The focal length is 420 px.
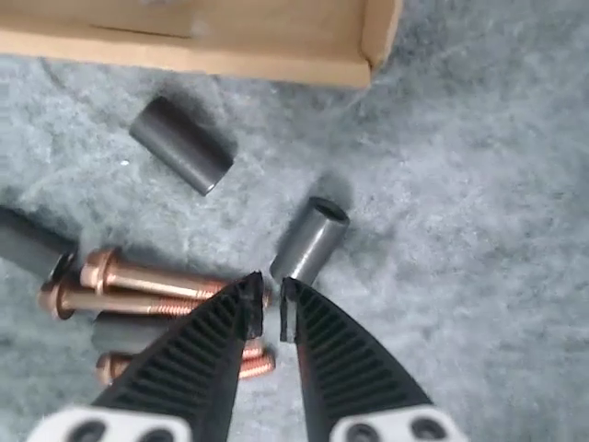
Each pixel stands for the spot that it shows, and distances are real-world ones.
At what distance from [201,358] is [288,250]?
0.242 ft

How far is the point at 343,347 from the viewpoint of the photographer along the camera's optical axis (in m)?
0.099

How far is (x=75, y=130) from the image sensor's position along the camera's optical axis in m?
0.165

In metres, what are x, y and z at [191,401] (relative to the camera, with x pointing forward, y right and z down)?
(0.084, -0.020, 0.037)

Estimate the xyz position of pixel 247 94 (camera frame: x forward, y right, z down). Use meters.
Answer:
(0.152, -0.016, -0.045)

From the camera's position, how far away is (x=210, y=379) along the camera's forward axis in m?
0.090

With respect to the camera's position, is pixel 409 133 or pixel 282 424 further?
pixel 282 424

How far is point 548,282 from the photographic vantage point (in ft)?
0.546

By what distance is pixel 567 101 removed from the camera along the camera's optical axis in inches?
5.48

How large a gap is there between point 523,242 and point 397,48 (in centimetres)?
8.8

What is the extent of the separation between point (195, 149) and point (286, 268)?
57mm

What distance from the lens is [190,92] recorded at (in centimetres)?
15.3

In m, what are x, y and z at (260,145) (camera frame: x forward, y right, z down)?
(0.158, -0.011, -0.028)

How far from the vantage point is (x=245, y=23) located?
0.137m

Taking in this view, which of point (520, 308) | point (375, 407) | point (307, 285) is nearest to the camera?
point (375, 407)

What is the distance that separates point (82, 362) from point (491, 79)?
0.223 m

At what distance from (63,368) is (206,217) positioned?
0.394 ft

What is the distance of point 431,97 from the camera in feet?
0.473

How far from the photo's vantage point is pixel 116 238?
0.600ft

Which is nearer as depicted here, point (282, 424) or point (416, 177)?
point (416, 177)

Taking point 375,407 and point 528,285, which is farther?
point 528,285

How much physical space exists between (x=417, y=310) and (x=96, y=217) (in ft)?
0.470

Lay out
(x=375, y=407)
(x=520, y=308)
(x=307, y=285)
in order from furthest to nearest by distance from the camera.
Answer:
(x=520, y=308) > (x=307, y=285) > (x=375, y=407)
